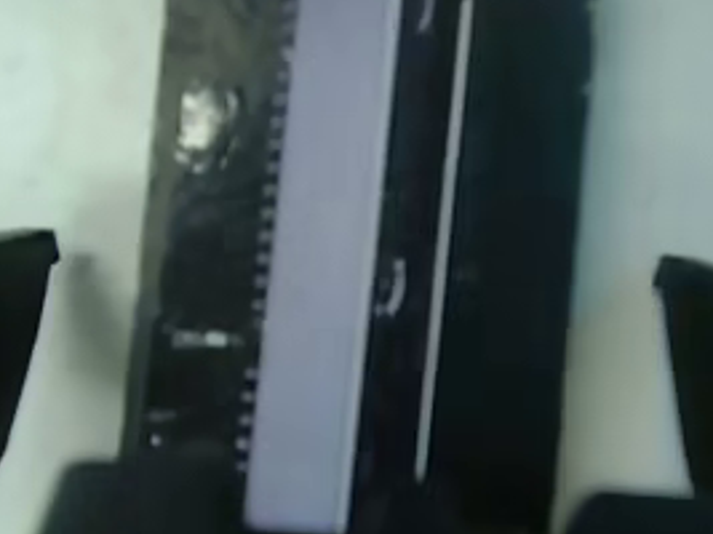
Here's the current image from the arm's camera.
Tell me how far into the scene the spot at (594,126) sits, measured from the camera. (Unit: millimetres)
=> 129 millimetres.
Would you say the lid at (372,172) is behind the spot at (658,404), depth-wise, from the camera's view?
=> No
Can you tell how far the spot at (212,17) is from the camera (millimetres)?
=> Roughly 107 millimetres.
